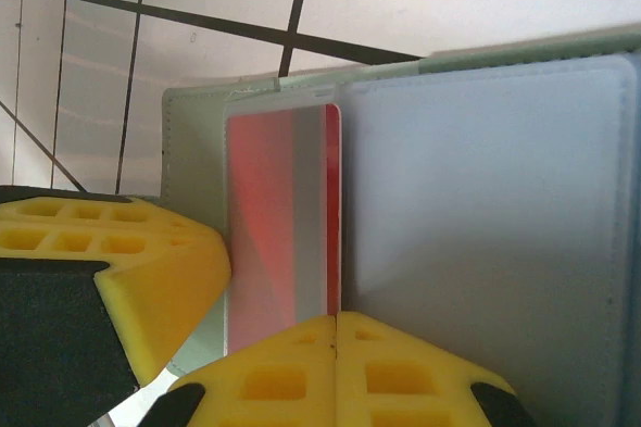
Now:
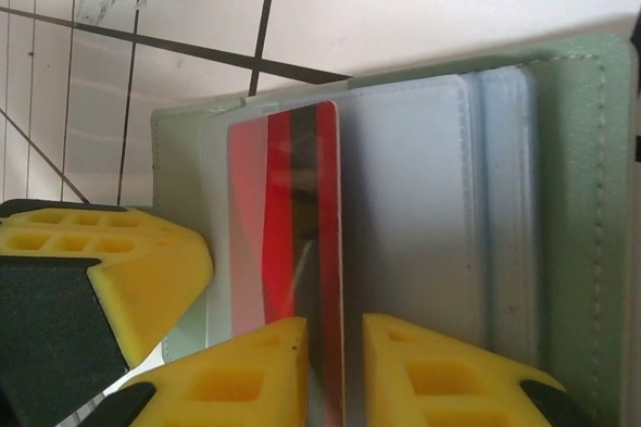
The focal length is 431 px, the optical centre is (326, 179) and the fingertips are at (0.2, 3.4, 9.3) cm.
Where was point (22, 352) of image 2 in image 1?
[14, 370]
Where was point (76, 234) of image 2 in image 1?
[76, 230]
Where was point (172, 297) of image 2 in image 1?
[187, 303]
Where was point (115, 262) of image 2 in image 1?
[126, 266]
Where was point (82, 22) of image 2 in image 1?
out of view
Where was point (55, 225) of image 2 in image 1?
[51, 218]
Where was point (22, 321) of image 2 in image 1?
[15, 334]
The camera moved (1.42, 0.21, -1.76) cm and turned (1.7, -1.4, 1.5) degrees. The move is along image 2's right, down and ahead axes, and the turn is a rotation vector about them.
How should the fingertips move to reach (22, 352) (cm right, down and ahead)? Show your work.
Same point in image 1: (14, 370)
Lens distortion: small
With the camera's turn undone = (14, 370) rotated by (-1.7, 1.4, -1.5) degrees = (31, 390)
Shift in y = 390 - 352 = 38 px
Pixels from centre = 390 - 179 = 211 px
Depth = (focal length * move down - pixels from centre * move ahead) / shift = (431 * 0.21 - 211 * (-1.76)) / 38 = (90.51 - (-371.36)) / 38 = 461.87 / 38 = 12.2 cm
Right of the camera = (x - centre x) * depth / focal length = (22 - 326) * 12.2 / 431 = -8.6 cm
Down from the camera = (y - centre y) * depth / focal length = (352 - 179) * 12.2 / 431 = 4.9 cm
Offset = (right, down, depth) - fingertips = (-8.6, 4.9, 12.2) - (0.2, 3.4, 9.3) = (-8.8, 1.5, 2.9) cm
Would the fingertips close on that exact spot? no
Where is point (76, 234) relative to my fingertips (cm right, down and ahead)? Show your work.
Same point in image 1: (76, 230)
Lens distortion: small
With the camera's turn undone = (76, 230) rotated by (-1.7, 1.4, -1.5) degrees = (90, 249)
Shift in y = 249 - 234 = 15 px
Pixels from centre = 249 - 179 = 70 px
Depth = (focal length * move down - pixels from centre * move ahead) / shift = (431 * 0.21 - 70 * (-1.76)) / 15 = (90.51 - (-123.2)) / 15 = 213.71 / 15 = 14.2 cm
Right of the camera = (x - centre x) * depth / focal length = (76 - 326) * 14.2 / 431 = -8.2 cm
Down from the camera = (y - centre y) * depth / focal length = (234 - 179) * 14.2 / 431 = 1.8 cm
Offset = (right, down, depth) - fingertips = (-8.2, 1.8, 14.2) - (0.2, 3.4, 9.3) = (-8.4, -1.6, 4.9) cm
Would the fingertips close on that exact spot? no
